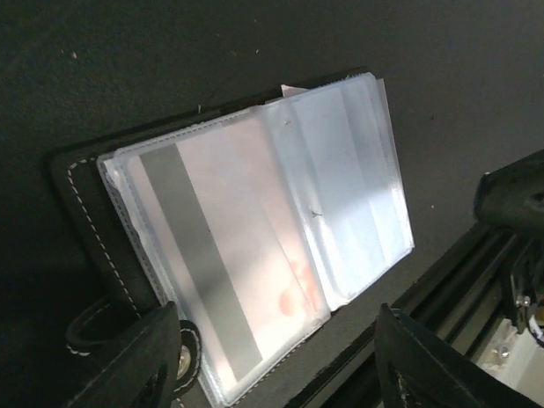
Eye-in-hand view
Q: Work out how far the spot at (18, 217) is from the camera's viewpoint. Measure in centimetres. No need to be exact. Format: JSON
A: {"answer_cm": 9}
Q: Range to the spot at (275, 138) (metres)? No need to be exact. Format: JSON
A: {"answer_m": 0.13}
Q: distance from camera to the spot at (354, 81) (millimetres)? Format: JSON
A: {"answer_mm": 162}
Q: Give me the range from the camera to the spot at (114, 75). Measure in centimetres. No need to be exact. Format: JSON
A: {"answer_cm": 11}
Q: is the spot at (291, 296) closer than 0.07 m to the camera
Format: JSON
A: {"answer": false}
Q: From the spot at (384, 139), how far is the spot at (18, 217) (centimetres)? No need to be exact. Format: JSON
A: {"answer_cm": 15}
